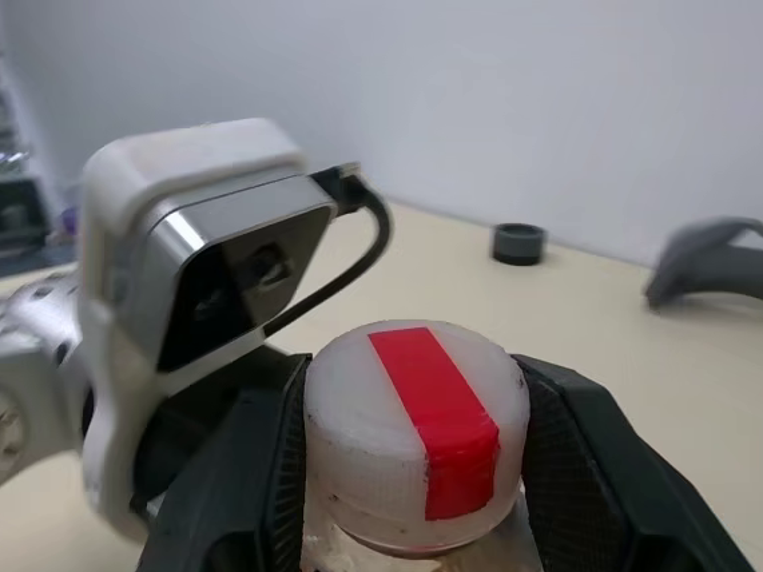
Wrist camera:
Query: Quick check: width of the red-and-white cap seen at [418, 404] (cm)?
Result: 3.4
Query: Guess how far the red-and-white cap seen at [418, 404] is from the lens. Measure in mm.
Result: 82
